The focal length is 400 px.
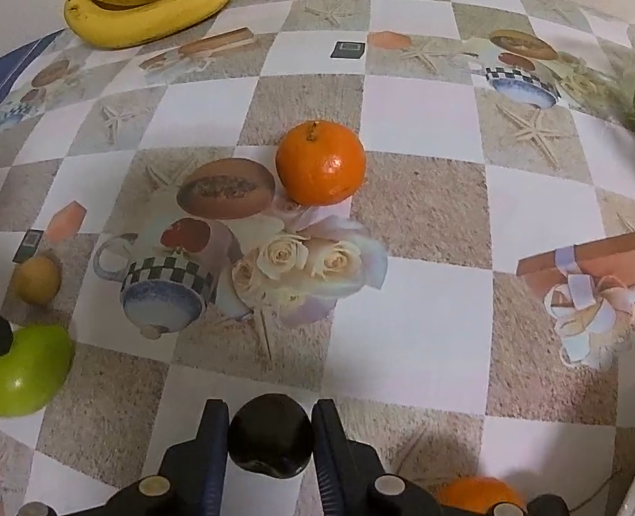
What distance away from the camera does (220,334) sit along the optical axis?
0.164m

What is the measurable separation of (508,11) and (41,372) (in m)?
0.408

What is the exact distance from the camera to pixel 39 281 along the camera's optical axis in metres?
0.170

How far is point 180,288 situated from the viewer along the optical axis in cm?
17.6

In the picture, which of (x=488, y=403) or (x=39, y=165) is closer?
(x=488, y=403)

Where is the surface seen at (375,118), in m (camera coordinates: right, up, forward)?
(0.033, 0.077, 0.211)

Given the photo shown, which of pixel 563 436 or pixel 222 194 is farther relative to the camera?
pixel 222 194

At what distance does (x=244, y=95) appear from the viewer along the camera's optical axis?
234mm

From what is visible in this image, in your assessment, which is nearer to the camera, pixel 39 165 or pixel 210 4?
pixel 39 165

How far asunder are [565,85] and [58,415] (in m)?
0.362

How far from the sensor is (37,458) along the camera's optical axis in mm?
142

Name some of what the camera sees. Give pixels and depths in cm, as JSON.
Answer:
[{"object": "shiny black fruit", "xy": [271, 435], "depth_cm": 10.7}]

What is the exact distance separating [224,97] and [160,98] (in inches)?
2.00

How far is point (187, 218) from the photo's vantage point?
0.640 ft

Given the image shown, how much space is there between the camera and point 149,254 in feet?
0.613

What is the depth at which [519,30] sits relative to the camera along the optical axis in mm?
249

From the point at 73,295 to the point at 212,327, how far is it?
0.284ft

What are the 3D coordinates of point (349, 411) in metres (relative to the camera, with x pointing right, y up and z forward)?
(0.013, -0.058, 0.144)
